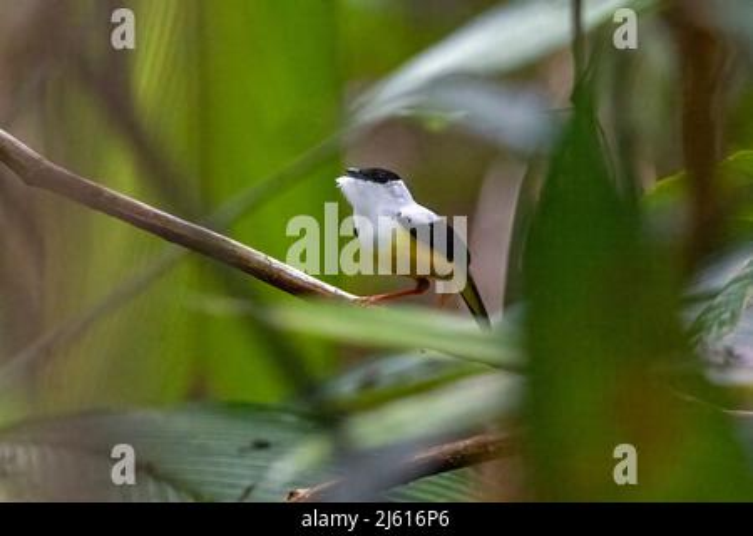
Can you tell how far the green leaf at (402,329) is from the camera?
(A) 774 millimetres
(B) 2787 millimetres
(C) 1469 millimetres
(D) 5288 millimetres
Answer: A
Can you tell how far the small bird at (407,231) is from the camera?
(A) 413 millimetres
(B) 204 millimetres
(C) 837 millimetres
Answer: C
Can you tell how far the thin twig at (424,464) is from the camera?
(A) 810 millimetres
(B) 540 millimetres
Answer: A
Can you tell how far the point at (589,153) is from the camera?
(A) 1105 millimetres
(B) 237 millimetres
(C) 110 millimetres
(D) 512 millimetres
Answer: D
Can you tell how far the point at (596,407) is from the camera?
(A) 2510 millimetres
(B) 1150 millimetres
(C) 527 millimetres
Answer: C
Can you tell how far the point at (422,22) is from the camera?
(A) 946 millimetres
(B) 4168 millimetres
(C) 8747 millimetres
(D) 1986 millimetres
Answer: A
